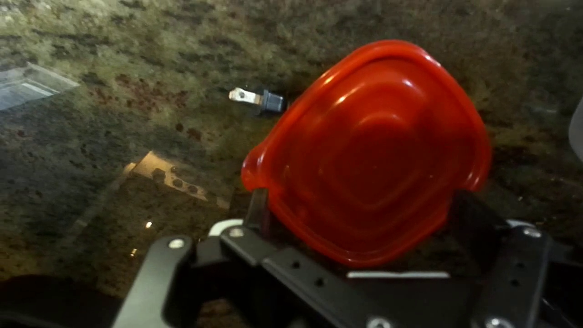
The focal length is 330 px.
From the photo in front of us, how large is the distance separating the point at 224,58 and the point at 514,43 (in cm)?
20.1

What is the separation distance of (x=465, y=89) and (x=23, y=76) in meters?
0.304

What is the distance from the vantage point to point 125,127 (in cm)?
24.0

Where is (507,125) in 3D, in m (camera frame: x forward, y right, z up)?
(0.256, 0.163, 0.031)

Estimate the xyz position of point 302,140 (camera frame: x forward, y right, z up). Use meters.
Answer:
(0.230, 0.006, 0.018)

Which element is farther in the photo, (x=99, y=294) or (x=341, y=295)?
(x=99, y=294)

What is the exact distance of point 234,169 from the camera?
25.7 centimetres

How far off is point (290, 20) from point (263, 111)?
0.202 ft

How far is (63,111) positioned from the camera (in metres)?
0.233

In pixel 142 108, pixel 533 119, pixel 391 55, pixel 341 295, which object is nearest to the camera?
pixel 341 295

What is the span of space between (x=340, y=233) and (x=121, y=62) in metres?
0.202

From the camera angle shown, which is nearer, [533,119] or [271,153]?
[271,153]

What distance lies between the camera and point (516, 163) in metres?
0.270

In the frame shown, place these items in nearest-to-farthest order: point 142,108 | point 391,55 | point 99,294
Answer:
point 391,55 < point 142,108 < point 99,294

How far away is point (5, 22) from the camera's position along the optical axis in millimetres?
209

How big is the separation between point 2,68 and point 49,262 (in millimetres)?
159

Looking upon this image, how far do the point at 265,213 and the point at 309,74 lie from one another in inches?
5.11

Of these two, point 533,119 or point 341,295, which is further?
point 533,119

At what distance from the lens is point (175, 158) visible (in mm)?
251

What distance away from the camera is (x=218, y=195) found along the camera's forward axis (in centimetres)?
26.6

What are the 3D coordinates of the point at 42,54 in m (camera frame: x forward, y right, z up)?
(0.217, -0.163, 0.072)

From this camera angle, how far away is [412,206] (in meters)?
0.266

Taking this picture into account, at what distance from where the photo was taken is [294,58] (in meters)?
0.227
